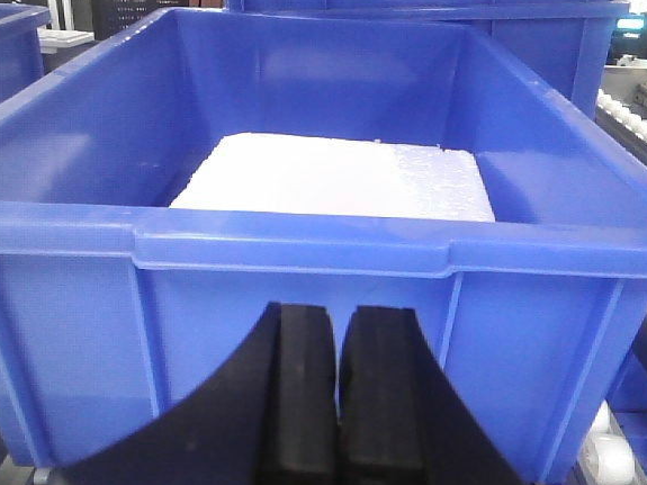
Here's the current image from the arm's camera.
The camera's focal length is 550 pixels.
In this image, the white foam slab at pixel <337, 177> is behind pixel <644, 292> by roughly 23.7 cm.
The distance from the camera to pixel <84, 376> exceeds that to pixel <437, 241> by 6.4 cm.
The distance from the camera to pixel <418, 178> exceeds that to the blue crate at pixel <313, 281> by 25.0 cm.
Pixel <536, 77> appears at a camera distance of 43.6 cm.
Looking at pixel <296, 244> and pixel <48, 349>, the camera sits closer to pixel <296, 244>.
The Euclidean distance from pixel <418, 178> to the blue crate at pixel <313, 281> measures 27.5 cm.
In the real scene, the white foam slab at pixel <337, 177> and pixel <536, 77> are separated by 17.9 cm, point to point.
